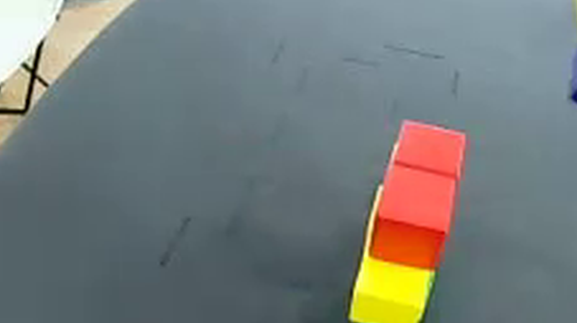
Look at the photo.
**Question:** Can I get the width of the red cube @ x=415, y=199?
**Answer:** approx. 3.0 cm

